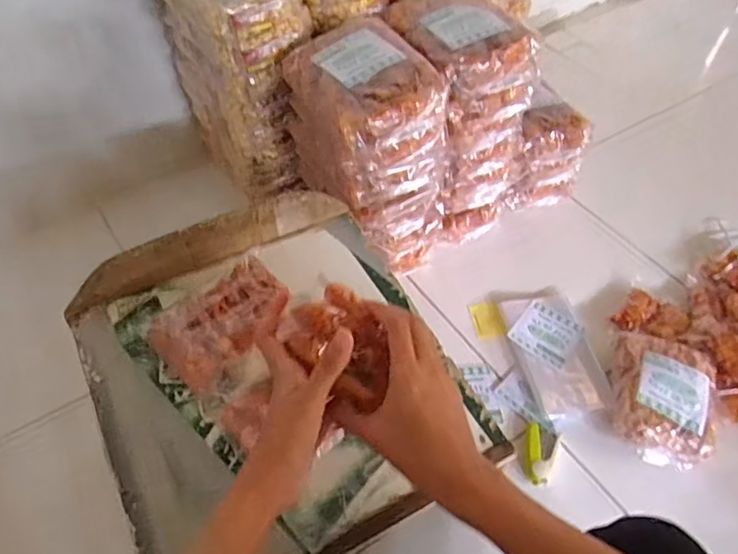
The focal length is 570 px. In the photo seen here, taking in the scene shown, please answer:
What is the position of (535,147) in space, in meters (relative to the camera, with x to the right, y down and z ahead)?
(0.292, -0.227, 1.007)

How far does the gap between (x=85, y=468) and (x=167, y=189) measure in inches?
21.52

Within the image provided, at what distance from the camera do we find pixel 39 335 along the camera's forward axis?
98.7 centimetres

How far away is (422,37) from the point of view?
0.82 meters

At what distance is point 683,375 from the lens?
834 mm

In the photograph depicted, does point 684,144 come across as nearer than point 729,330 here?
No

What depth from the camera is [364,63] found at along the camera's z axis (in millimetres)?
745

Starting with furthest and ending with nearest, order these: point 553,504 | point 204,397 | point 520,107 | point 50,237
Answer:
1. point 50,237
2. point 520,107
3. point 553,504
4. point 204,397

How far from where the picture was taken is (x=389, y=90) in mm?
711

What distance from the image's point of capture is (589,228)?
1.10m

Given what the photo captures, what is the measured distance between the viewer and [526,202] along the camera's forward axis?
43.78 inches

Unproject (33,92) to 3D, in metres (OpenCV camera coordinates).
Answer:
(-0.555, -0.304, 0.928)

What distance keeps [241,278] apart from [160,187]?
0.51 meters

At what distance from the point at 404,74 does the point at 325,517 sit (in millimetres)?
529

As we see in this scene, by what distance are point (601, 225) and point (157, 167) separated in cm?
85.3

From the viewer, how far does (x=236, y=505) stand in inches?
13.27

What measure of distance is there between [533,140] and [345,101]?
1.405 ft

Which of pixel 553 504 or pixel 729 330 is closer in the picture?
pixel 553 504

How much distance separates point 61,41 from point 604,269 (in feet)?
3.35

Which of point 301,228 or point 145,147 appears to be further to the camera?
point 145,147

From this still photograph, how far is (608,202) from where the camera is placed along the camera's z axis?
67.07 inches

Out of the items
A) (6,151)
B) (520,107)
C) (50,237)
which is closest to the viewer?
(520,107)

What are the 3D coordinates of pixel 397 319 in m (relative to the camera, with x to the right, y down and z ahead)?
(0.020, 0.030, 0.406)
